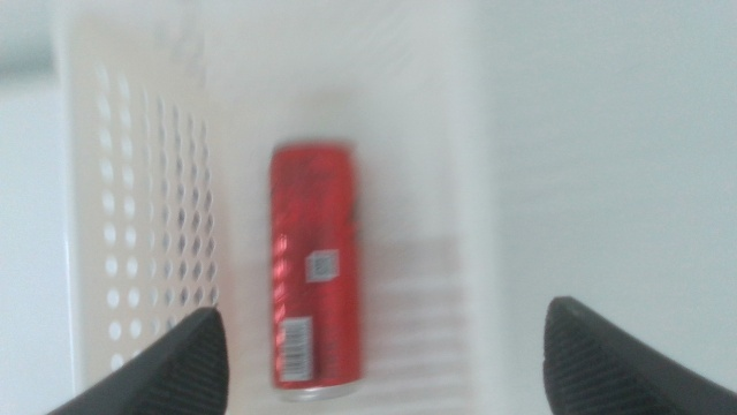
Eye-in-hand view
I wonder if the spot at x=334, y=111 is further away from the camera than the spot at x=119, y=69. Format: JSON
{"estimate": true}
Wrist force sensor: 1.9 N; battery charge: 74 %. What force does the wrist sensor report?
The wrist force sensor reports 1.9 N.
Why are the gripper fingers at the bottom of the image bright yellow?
The gripper fingers are not bright yellow; they are dark grey or black.
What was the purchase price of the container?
The photo cannot show that.
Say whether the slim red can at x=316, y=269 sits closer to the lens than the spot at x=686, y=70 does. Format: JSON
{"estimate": true}
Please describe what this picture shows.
The picture is a blurry view of a red cylindrical object lying in a white container with a perforated side, with two dark gripper fingers visible at the lower edge.
